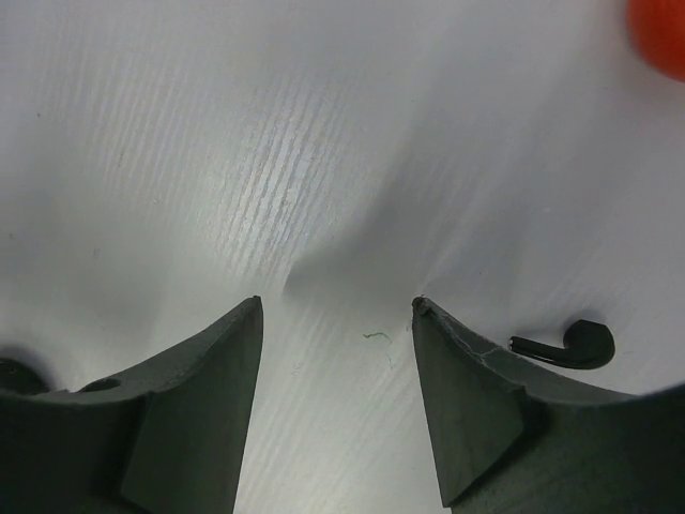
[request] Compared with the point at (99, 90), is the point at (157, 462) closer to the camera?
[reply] Yes.
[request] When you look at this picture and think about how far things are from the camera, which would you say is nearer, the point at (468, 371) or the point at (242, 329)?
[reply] The point at (468, 371) is closer to the camera.
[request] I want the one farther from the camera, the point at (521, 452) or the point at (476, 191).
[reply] The point at (476, 191) is deeper.
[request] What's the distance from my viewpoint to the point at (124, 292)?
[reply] Depth: 18.0 centimetres.
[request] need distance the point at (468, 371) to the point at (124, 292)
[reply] approx 15.4 centimetres
